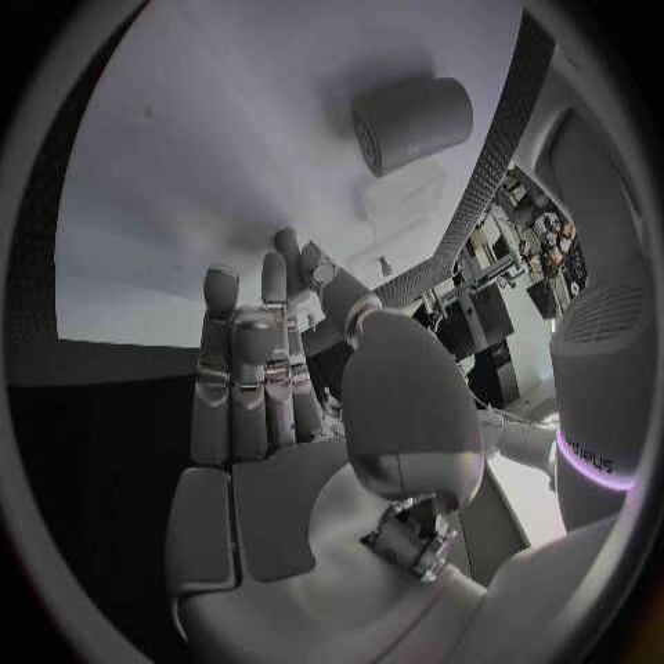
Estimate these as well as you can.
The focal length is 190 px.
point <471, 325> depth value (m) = 1.005
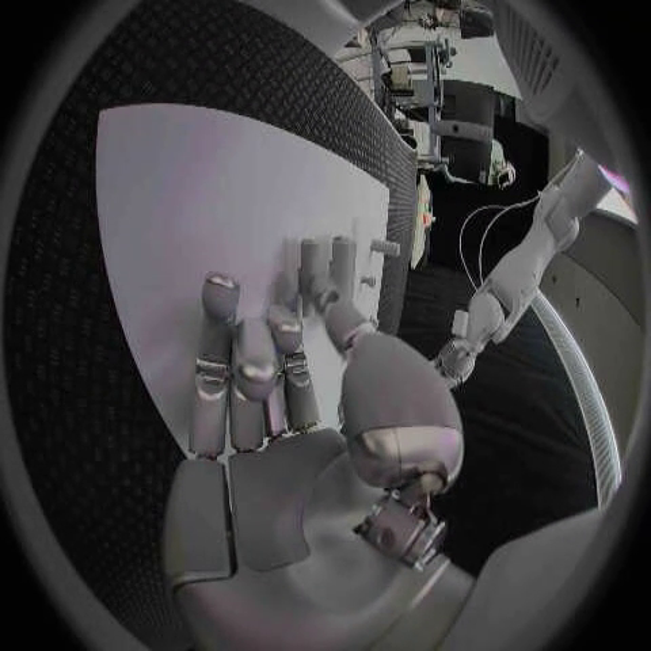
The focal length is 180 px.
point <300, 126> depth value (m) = 0.111
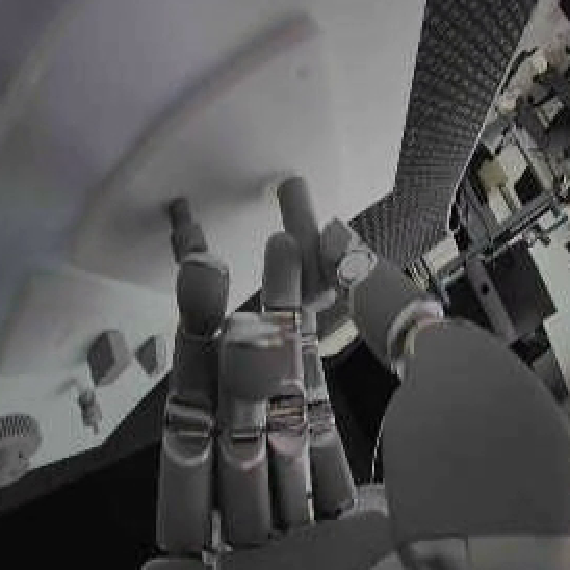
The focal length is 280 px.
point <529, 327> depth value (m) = 0.824
